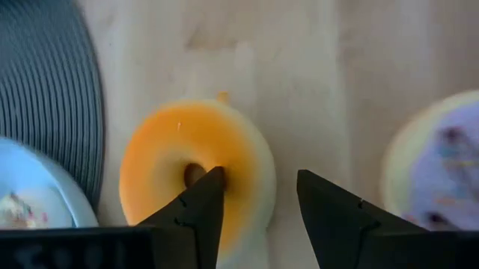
To line the gripper up with the orange donut seen at (172, 161), it needs to move 2 in left.
